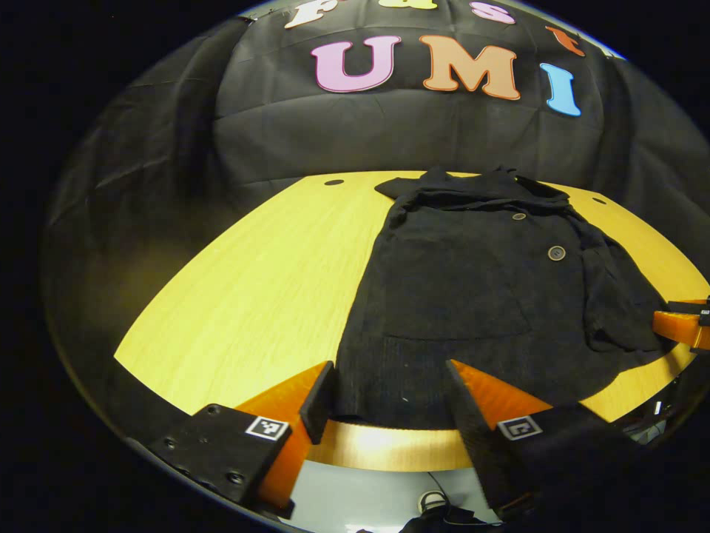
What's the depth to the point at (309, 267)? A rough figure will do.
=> around 9 inches
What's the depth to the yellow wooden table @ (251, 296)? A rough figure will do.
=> around 8 inches
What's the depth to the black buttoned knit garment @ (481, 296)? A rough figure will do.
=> around 6 inches
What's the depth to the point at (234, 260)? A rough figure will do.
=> around 11 inches
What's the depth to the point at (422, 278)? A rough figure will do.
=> around 7 inches
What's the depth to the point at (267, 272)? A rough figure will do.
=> around 9 inches
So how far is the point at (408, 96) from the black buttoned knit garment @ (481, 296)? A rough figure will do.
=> around 29 inches
